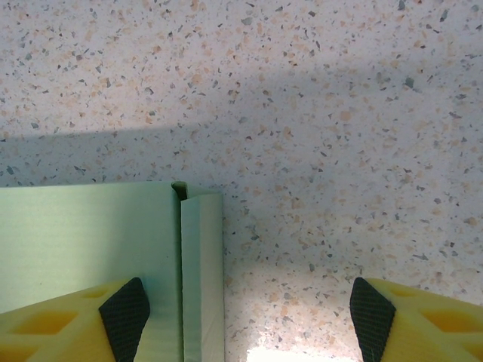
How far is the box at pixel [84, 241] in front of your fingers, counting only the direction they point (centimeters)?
1.5 centimeters
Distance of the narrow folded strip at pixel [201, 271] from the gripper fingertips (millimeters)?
16 millimeters
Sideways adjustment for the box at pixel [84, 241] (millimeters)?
left 57 millimeters
